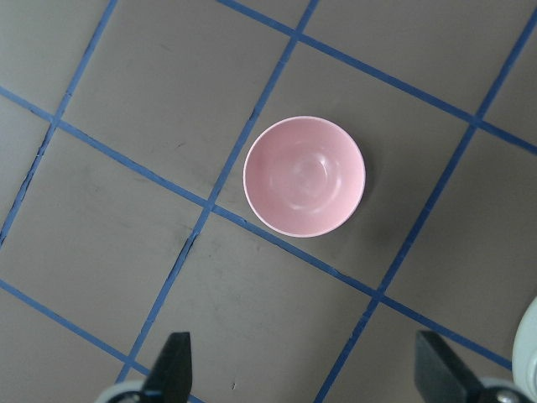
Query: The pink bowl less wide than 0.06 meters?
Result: no
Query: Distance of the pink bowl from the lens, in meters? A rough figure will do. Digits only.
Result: 0.48
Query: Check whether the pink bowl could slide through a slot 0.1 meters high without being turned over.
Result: yes
